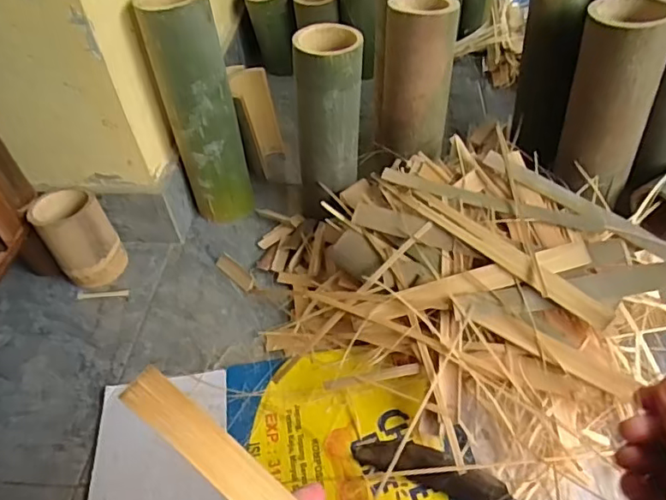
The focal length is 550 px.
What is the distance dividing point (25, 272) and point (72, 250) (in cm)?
14.0

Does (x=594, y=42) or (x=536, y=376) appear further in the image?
(x=594, y=42)

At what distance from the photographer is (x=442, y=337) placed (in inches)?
24.30

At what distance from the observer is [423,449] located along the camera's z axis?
58.5cm

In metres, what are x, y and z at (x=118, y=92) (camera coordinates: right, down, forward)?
(-0.263, -0.193, 0.676)

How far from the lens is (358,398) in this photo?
0.632m

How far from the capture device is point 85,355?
703 millimetres

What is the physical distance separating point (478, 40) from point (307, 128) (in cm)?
58.8

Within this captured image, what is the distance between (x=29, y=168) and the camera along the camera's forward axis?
80.9cm

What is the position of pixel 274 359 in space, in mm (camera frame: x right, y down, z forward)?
(-72, 134, 676)

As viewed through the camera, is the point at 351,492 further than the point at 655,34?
No

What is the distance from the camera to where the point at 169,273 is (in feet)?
2.611

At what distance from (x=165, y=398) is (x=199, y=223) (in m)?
0.549

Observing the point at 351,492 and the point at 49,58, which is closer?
the point at 351,492

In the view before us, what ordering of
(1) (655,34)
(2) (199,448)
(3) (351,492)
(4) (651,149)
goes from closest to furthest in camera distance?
(2) (199,448)
(3) (351,492)
(1) (655,34)
(4) (651,149)

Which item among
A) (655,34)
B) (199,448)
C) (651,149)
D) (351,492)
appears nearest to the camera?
(199,448)

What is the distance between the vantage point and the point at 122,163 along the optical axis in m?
0.750

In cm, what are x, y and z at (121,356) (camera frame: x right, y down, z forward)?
(-26.9, 13.6, 70.2)

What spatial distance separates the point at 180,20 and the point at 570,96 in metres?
0.522

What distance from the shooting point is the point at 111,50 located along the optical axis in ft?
2.161

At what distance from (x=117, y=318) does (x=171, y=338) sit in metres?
0.085

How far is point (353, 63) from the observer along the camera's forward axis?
658 mm

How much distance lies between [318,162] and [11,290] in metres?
0.481
